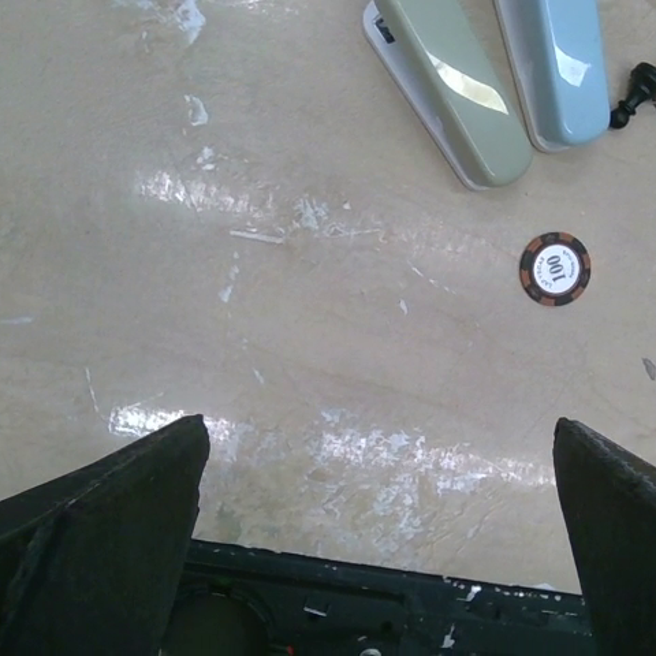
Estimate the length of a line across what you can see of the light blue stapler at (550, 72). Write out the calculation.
True span ≈ 4.3 cm
Edge pixels: (515, 77), (603, 65)
Apparent span = √((603 - 515)² + (77 - 65)²) = 89 px
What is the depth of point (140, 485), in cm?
10.8
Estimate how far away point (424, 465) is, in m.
0.321
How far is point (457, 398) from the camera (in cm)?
31.9
